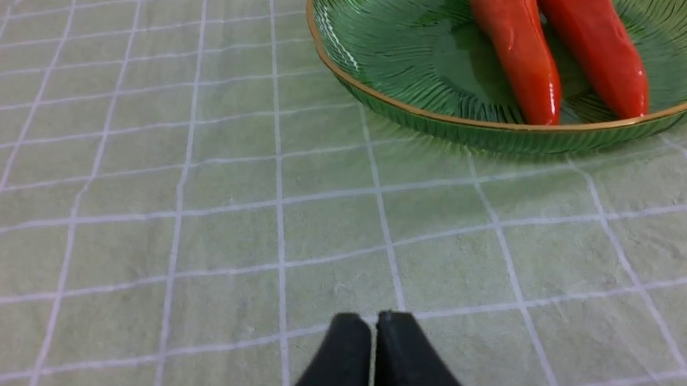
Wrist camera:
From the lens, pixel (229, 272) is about 296 millimeters away.
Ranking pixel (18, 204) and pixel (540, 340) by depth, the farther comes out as pixel (18, 204).
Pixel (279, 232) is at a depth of 312 millimeters.
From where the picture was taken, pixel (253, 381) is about 253 millimeters away.
